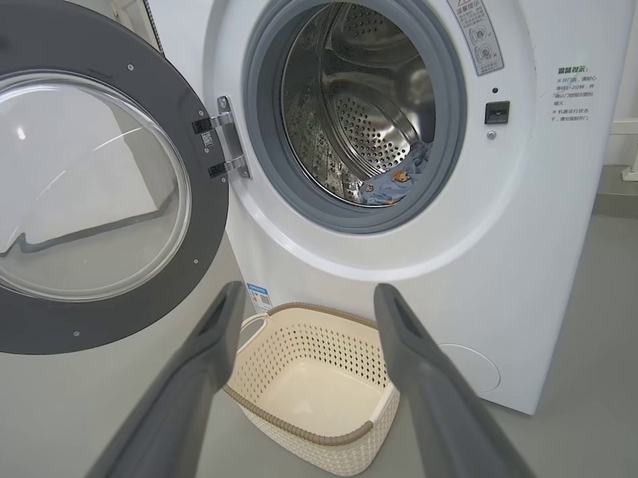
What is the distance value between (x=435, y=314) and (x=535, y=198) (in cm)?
20.5

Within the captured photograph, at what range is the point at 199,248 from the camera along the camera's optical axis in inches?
20.03

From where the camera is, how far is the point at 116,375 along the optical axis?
699 mm

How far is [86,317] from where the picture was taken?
0.418 metres

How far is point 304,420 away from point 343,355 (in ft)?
0.420

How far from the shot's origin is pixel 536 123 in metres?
0.295

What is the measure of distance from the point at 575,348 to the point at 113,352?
0.968m

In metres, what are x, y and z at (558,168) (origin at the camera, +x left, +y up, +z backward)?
(-0.217, 0.064, -0.303)

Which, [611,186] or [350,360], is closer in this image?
[350,360]

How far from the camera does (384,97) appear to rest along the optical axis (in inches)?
26.09

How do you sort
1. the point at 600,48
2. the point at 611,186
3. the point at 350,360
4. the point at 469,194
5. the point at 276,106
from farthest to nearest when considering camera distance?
the point at 611,186, the point at 350,360, the point at 276,106, the point at 469,194, the point at 600,48

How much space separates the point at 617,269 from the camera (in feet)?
2.386

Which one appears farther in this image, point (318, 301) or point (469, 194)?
point (318, 301)

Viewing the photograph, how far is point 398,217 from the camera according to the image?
44.1 cm

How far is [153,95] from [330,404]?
1.817 feet

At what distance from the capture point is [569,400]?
1.625 feet

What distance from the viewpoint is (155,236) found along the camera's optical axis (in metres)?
0.457

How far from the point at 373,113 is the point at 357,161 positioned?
106 mm

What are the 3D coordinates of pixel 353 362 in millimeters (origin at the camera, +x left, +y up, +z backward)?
(-61, -222, -590)

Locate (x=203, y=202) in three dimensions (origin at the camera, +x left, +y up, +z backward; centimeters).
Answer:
(18.0, 5.7, -49.7)

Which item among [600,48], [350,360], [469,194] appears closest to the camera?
[600,48]

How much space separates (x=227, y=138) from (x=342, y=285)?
0.302 meters

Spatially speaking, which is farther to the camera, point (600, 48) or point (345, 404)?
point (345, 404)
